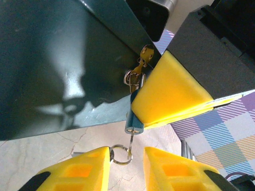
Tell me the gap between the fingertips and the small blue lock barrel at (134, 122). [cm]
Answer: 2.1 cm
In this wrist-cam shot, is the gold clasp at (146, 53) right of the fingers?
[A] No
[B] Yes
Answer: B
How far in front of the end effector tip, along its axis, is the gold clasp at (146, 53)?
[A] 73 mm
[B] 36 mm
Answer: B
